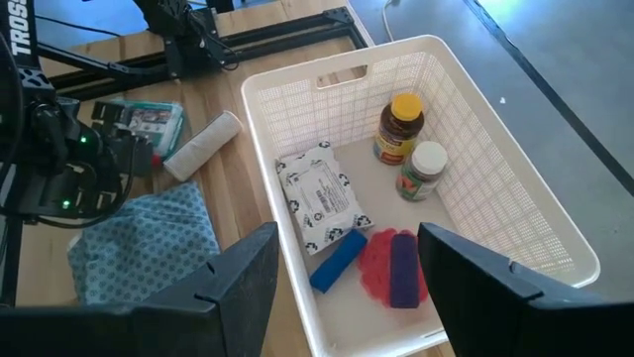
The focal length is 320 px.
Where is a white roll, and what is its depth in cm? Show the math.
Pixel: (196, 152)
Endpoints: (172, 174), (235, 116)
Apparent size = sqrt((235 - 172)**2 + (174 - 116)**2) = 86 px
Actual size ~ 16.0 cm
Distance = focal length * actual size / apparent size = 320 * 16.0 / 86 = 59.5 cm
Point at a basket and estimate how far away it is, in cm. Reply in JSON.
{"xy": [493, 203], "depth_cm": 44.8}
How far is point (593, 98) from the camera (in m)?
1.827
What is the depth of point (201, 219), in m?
0.543
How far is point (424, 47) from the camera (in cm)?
49.6
